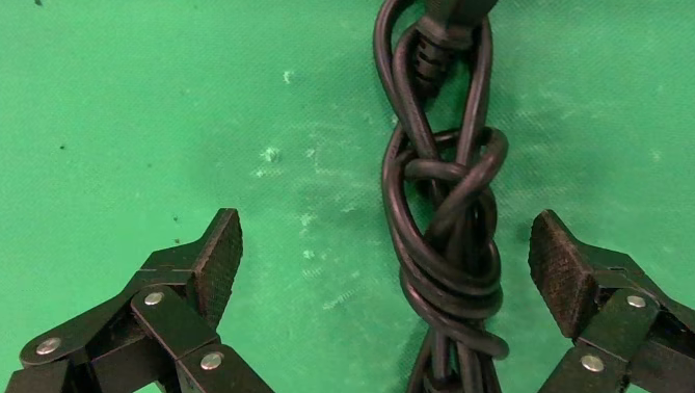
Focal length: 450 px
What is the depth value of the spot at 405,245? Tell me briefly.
About 148 mm from the camera.
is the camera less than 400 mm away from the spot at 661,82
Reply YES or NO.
YES
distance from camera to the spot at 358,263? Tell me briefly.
Estimated at 177 mm.
